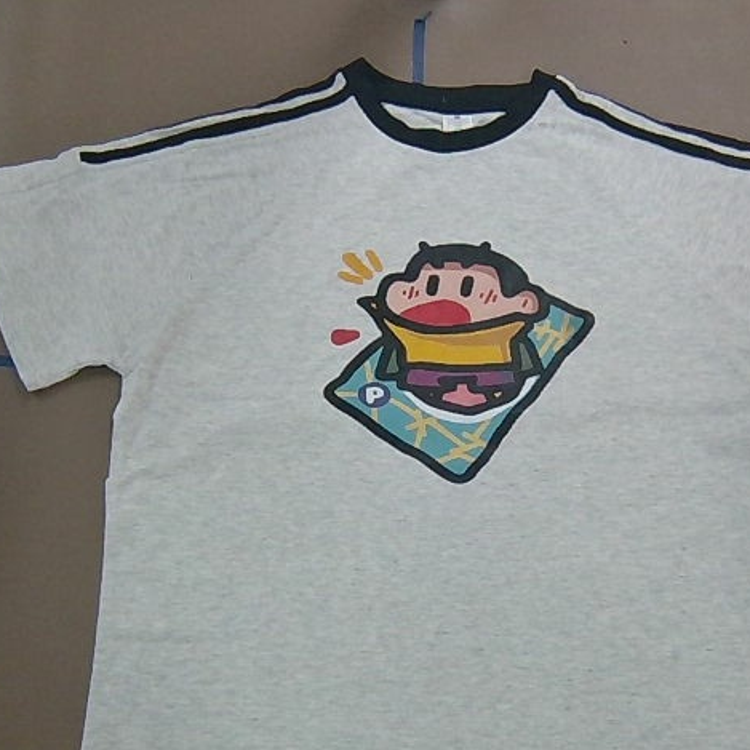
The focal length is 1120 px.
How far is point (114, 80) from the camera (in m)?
0.995
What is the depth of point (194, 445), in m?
0.866
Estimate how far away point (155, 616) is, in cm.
82.1
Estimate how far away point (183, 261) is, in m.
0.928
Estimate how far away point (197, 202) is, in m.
0.944
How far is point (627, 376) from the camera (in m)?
0.892
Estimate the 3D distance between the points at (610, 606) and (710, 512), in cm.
11.2
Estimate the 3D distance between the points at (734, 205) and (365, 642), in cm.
48.4
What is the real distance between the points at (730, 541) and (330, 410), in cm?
32.3
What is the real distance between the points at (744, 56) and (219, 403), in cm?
57.5
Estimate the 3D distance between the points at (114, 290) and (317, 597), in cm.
30.9
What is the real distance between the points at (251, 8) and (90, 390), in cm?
40.2
